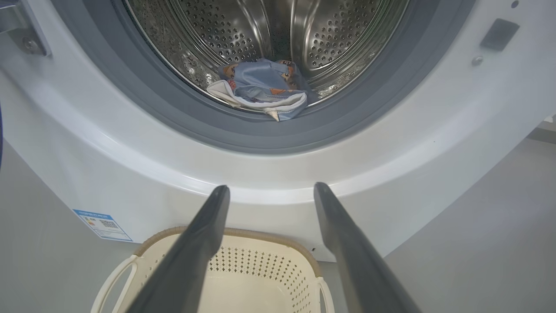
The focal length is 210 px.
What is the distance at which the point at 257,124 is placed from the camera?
0.871 ft

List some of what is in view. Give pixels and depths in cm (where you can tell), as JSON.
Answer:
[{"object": "steel perforated drum", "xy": [329, 34]}, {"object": "metal hinge", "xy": [19, 26]}, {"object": "grey rubber seal", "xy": [173, 118], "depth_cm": 22.6}]

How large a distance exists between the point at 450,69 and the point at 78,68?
1.065ft

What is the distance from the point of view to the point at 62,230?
43.5 centimetres

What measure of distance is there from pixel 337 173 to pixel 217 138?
0.148 meters

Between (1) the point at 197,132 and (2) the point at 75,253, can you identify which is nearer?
(1) the point at 197,132

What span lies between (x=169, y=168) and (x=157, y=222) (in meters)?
0.137

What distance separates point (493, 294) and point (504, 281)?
5.9cm

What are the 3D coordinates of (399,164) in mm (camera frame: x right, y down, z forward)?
(135, 15, 234)

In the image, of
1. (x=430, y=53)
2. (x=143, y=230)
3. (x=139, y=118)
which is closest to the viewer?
(x=430, y=53)

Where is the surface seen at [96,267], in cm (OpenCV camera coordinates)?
(-36.0, 23.2, 40.7)

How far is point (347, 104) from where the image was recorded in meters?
0.229

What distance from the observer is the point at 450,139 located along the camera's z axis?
8.00 inches

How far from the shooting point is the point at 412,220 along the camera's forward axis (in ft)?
0.952

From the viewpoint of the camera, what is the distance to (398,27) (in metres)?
0.179

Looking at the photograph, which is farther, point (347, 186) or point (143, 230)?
point (143, 230)

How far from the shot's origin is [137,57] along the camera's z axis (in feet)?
0.701

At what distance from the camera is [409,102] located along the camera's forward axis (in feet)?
0.627
